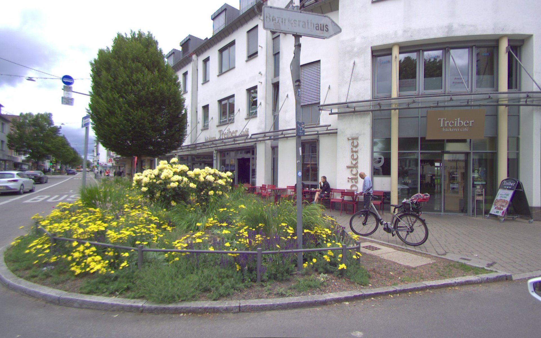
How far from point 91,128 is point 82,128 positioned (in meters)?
7.84

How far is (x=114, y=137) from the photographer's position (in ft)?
43.9

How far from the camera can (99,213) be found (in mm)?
5108

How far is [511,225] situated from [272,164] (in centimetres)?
1001

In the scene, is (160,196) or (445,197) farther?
(445,197)

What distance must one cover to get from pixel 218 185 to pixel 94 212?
9.23ft

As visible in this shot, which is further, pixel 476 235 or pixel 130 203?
pixel 476 235

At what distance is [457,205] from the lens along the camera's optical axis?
11.8 metres

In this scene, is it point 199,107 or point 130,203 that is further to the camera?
point 199,107

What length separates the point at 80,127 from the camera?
23.5 ft

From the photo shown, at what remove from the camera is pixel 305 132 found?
1224 cm

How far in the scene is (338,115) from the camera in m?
11.3

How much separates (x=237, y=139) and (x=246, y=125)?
1.14 metres

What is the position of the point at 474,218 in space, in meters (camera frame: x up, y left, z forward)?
(-1.54, -6.91, 9.49)

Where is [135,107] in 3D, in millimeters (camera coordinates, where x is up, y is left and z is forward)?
(2924, 6559, 13331)

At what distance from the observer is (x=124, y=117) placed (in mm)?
13171

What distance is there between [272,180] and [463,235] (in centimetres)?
948

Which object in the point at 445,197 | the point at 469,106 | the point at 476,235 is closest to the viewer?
the point at 476,235

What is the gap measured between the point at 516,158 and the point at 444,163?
2443 millimetres

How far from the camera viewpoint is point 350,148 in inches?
435

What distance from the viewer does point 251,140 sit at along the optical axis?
15.2 m

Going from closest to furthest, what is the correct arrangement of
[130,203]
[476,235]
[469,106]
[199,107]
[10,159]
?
1. [130,203]
2. [476,235]
3. [469,106]
4. [199,107]
5. [10,159]

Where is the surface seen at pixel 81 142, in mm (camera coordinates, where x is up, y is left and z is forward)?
(734, 5014, 7295)
